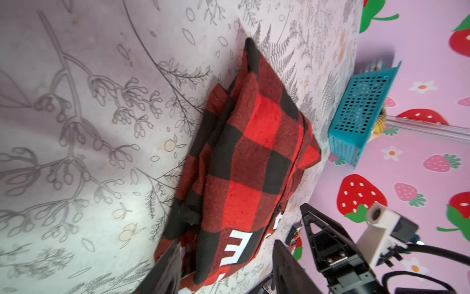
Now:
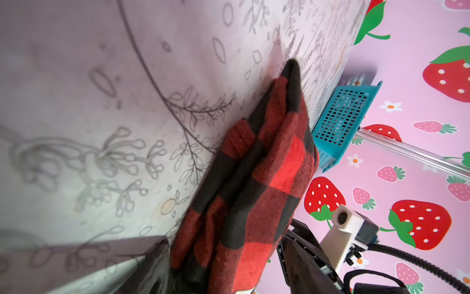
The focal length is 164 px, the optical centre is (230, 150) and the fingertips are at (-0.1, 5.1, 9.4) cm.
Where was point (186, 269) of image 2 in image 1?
[187, 198]
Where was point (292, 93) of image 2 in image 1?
[250, 60]
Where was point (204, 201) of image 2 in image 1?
[197, 148]
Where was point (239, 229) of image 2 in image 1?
[222, 165]
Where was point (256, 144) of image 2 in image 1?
[228, 100]
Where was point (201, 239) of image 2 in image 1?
[197, 177]
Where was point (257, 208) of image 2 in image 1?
[240, 157]
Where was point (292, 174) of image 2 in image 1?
[272, 132]
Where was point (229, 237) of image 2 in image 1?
[214, 169]
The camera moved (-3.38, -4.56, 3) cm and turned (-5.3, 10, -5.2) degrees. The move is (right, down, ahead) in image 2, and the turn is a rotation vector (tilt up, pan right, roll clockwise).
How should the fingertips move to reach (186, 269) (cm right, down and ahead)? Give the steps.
Same point in image 1: (187, 198)
Lens distortion: small
With the camera's turn undone = (187, 198) rotated by (5.3, -10, 5.2) degrees = (152, 179)
Disparity in y = 179 - 269 = -90 px
Pixels from centre = 179 - 150 = 29 px
Depth = (focal length * move down - pixels from centre * move ahead) / disparity = (164 * (-4.56) - 29 * 3) / (-90) = (-747.84 - 87) / (-90) = -834.84 / (-90) = 9.3 cm
Right of the camera ≈ -2.5 cm
Down from the camera ≈ 6.3 cm
Offset = (right, down, depth) - fingertips = (-2.5, 6.3, 9.3) - (-0.1, 5.1, 9.4) = (-2.4, 1.2, -0.1) cm
Between the fingers? maybe
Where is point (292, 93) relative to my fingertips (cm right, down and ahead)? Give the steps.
Same point in image 1: (250, 60)
Lens distortion: small
With the camera's turn undone = (250, 60) rotated by (5.3, -10, 5.2) degrees = (231, 41)
Disparity in x = 231 - 292 = -61 px
Pixels from centre = 231 - 230 = 1 px
Depth = (focal length * move right - pixels from centre * move ahead) / disparity = (164 * (-3.38) - 1 * 3) / (-61) = (-554.32 - 3) / (-61) = -557.32 / (-61) = 9.1 cm
Right of the camera ≈ 3.5 cm
Down from the camera ≈ -3.0 cm
Offset = (right, down, depth) - fingertips = (3.5, -3.0, 9.1) - (-0.1, 5.1, 9.4) = (3.6, -8.1, -0.3) cm
Between the fingers? no
